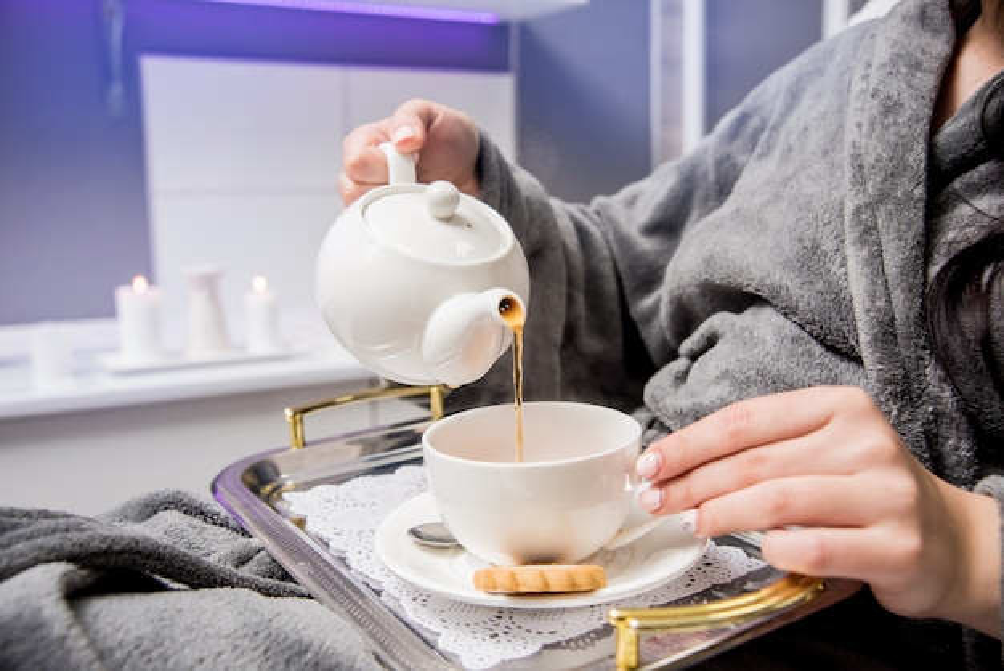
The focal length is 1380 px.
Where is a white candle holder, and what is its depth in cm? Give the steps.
Position in the image: (206, 313)
Opposite edges: (202, 267), (206, 355)
Size in pixels = sqrt((206 - 202)**2 + (355 - 267)**2) = 88 px
True size ~ 9.9 cm
Depth = focal length * true size / size in pixels = 1380 * 9.9 / 88 = 155.2 cm
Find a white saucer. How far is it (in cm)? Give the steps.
Position in the image: (461, 564)
Opposite edges: (377, 554), (688, 567)
Size in pixels = sqrt((688 - 377)**2 + (567 - 554)**2) = 311 px
True size ~ 15.3 cm
Depth = focal length * true size / size in pixels = 1380 * 15.3 / 311 = 67.9 cm
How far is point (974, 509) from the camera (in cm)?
64.4
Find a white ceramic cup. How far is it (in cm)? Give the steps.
Position in the image: (538, 485)
Opposite edges: (430, 485), (634, 475)
Size in pixels = sqrt((634 - 430)**2 + (485 - 475)**2) = 204 px
True size ~ 9.7 cm
Depth = focal length * true size / size in pixels = 1380 * 9.7 / 204 = 65.6 cm
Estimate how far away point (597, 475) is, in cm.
64.2
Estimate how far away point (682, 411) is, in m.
0.851
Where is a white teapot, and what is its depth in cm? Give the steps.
Position in the image: (422, 281)
Opposite edges: (364, 195), (483, 374)
Size in pixels = sqrt((483 - 364)**2 + (374 - 195)**2) = 215 px
True size ~ 10.5 cm
Depth = focal length * true size / size in pixels = 1380 * 10.5 / 215 = 67.4 cm
